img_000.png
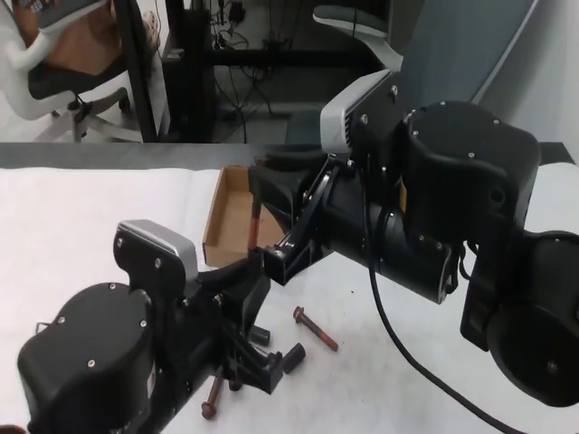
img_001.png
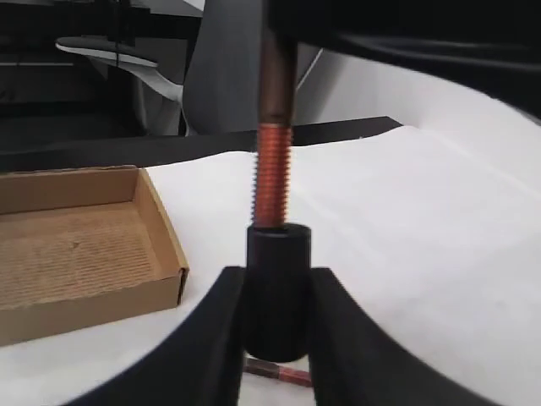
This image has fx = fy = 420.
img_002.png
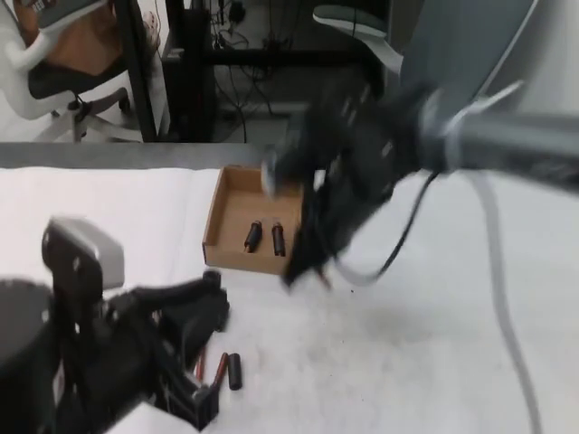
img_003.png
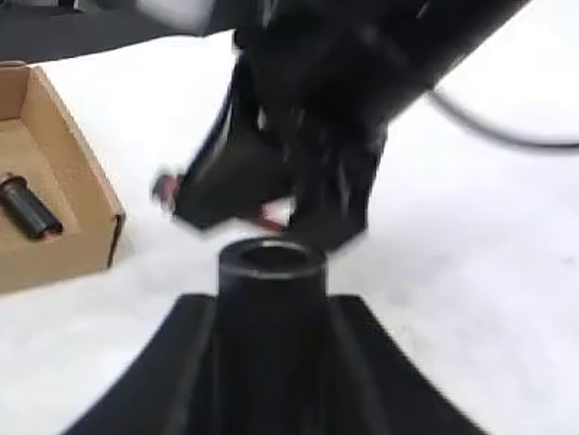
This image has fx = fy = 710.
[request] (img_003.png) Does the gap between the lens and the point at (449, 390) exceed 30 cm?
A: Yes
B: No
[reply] A
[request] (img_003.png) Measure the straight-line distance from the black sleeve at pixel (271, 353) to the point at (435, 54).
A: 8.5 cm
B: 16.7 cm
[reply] B
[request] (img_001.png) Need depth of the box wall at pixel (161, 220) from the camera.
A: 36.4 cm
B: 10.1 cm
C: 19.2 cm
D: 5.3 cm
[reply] A
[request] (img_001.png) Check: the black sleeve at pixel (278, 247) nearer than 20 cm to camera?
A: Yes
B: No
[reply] A
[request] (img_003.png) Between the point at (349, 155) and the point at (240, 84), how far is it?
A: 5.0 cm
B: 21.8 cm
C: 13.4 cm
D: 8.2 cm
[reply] A
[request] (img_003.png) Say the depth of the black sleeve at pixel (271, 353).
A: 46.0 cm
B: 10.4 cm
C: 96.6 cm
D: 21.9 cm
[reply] B
